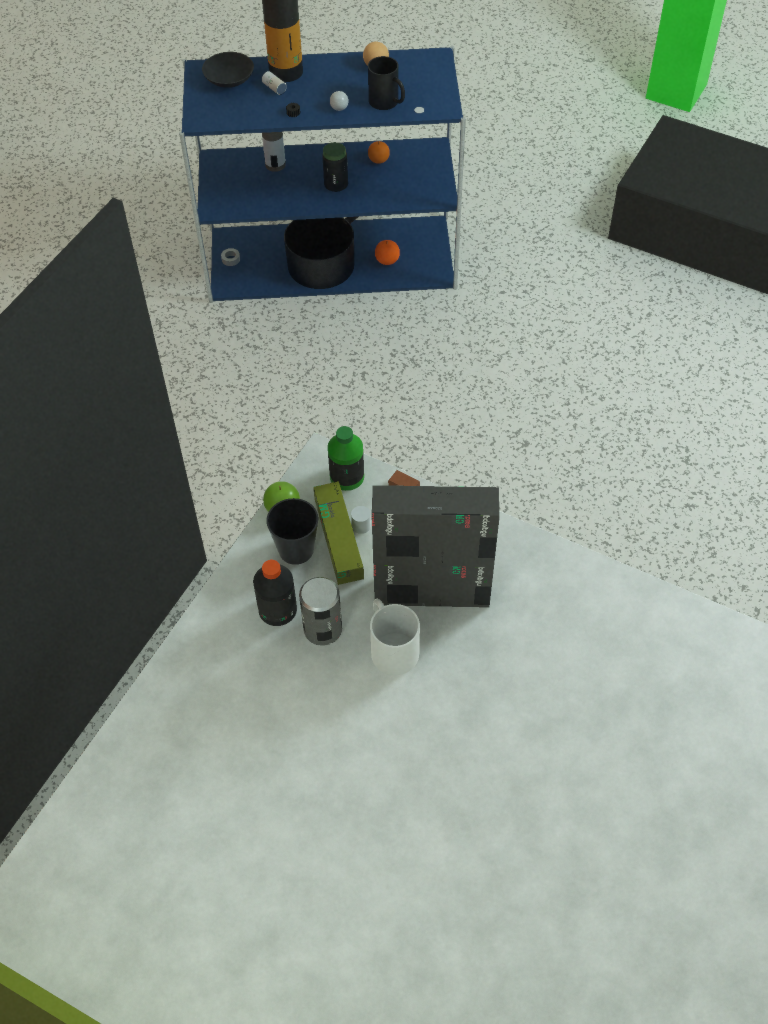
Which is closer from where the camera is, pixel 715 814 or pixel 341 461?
pixel 715 814

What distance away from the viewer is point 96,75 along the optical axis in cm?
421.5

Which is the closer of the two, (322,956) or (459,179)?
(322,956)

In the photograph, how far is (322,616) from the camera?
205.4cm

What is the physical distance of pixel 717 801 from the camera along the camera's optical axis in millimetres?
1973

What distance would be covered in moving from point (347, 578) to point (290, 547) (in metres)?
0.12

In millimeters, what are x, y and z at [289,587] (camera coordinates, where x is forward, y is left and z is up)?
(2093, 157, -125)

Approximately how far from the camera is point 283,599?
209.8 cm

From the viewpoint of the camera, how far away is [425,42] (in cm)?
429.7

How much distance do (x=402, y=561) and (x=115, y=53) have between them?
2.91m

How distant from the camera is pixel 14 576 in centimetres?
233.1

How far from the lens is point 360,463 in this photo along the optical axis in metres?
2.28

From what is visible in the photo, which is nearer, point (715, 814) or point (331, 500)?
point (715, 814)

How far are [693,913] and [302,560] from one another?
865mm

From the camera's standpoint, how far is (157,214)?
3825 millimetres

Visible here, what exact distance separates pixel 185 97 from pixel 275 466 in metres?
0.96

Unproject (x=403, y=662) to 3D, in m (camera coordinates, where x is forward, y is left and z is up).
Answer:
(2.074, -0.032, -0.247)
